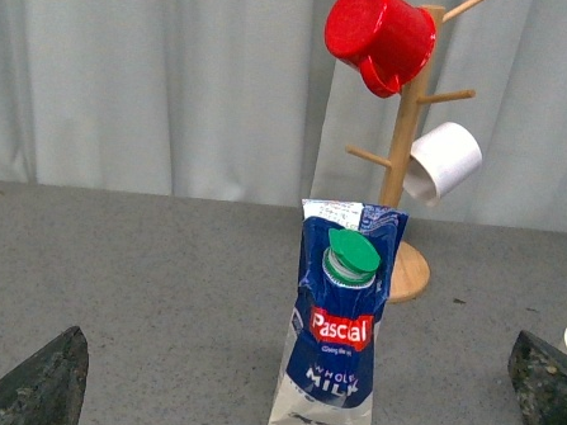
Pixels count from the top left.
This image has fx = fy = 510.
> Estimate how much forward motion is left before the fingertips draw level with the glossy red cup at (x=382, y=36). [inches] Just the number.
13.8
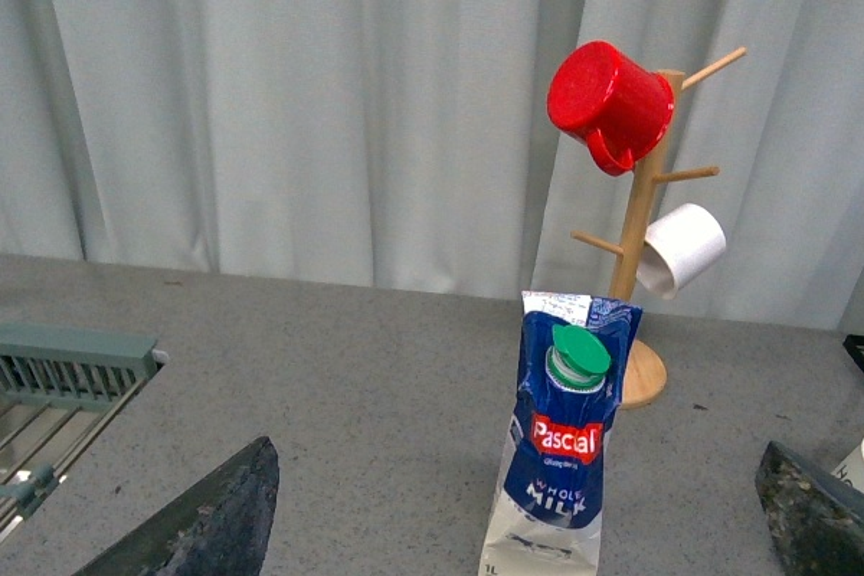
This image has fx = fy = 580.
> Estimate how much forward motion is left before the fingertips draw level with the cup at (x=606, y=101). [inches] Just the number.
13.7
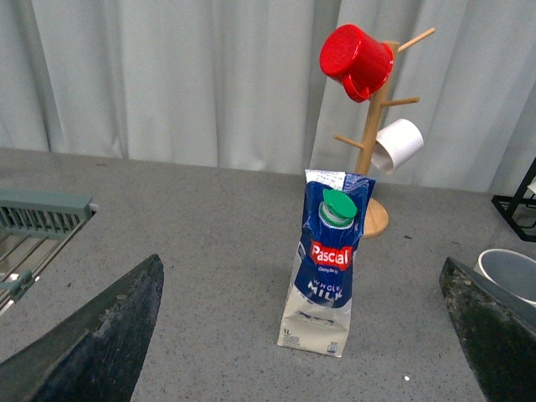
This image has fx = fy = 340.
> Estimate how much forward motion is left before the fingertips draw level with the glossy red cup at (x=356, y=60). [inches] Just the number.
13.7
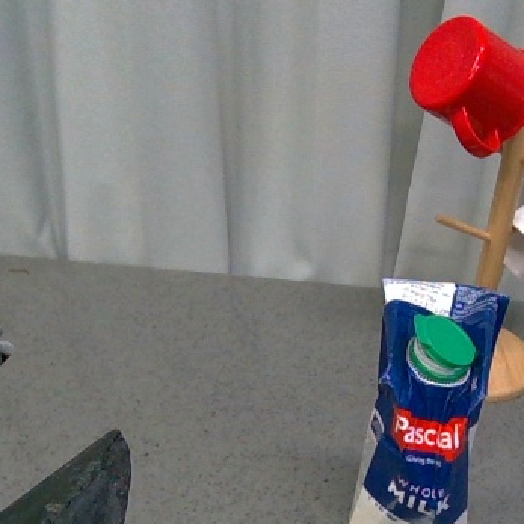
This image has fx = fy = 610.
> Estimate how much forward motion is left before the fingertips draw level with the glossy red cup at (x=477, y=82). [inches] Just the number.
13.7
